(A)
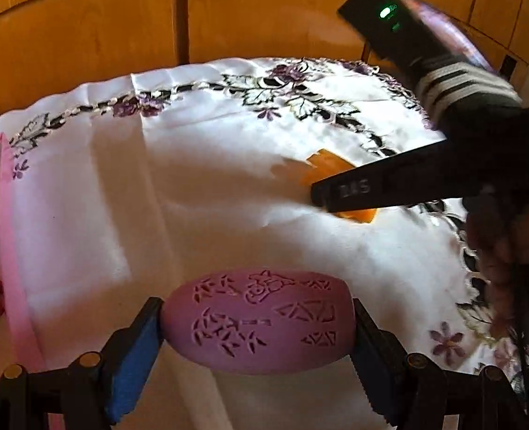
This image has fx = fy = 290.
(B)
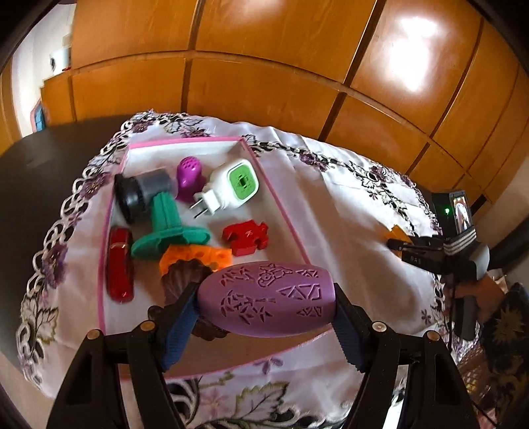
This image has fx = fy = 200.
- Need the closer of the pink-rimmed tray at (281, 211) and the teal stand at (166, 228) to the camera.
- the teal stand
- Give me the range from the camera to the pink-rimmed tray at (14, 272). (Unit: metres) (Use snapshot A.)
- 0.135 m
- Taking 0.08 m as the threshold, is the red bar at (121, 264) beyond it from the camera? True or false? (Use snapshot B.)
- true
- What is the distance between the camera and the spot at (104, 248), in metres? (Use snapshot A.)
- 0.162 m
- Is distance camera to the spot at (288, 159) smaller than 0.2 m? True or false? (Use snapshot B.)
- false
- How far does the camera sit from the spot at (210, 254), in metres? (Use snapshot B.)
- 0.174 m
